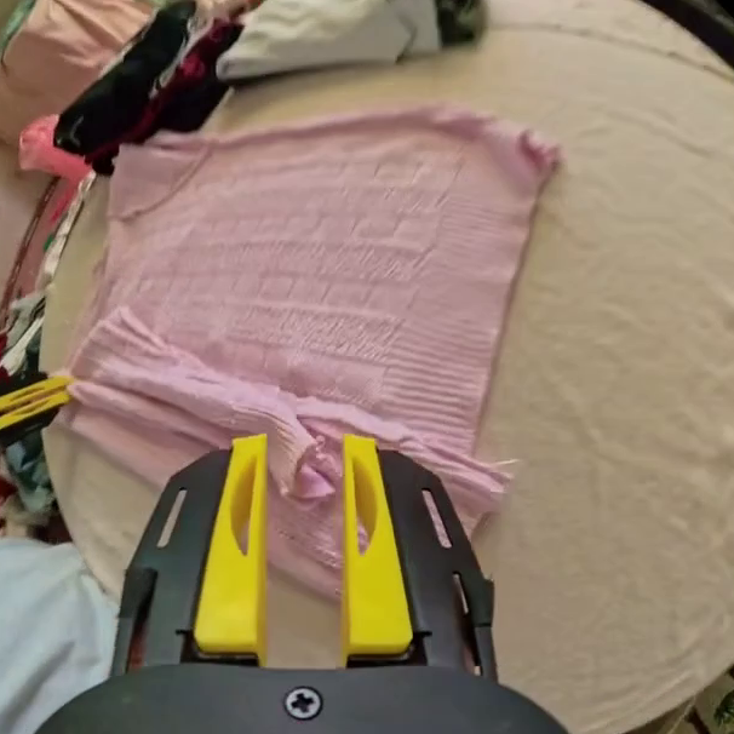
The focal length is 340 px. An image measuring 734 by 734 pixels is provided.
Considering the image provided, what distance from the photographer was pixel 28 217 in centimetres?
132.2

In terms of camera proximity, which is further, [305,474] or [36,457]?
[36,457]

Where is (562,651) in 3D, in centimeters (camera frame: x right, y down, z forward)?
(12.5, 15.1, 13.6)

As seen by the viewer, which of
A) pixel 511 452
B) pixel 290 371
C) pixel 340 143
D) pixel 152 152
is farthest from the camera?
pixel 152 152

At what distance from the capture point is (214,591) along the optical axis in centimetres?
5.4

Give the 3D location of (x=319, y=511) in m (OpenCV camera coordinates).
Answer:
(-0.028, 0.090, 0.198)

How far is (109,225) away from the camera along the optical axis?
452 millimetres

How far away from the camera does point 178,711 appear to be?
0.027 meters

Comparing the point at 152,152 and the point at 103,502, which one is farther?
the point at 152,152

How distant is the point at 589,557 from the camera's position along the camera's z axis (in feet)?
0.495

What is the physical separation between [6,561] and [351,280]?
1.382 ft

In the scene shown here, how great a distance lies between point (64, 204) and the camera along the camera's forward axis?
1.099 meters

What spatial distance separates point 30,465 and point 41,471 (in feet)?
0.099

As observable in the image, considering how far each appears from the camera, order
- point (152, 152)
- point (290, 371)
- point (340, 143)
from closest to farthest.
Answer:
point (290, 371) < point (340, 143) < point (152, 152)

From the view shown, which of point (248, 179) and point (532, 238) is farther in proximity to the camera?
point (248, 179)

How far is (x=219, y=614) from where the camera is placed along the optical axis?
5.0cm

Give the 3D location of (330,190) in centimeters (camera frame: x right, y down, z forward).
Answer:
(-2.6, -15.4, 28.1)

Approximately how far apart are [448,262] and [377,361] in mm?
82

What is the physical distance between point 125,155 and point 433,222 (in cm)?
48.6

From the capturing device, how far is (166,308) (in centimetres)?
31.2

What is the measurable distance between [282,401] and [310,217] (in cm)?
16.1

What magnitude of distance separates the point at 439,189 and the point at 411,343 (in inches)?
5.01

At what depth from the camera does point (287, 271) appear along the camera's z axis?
0.264 m
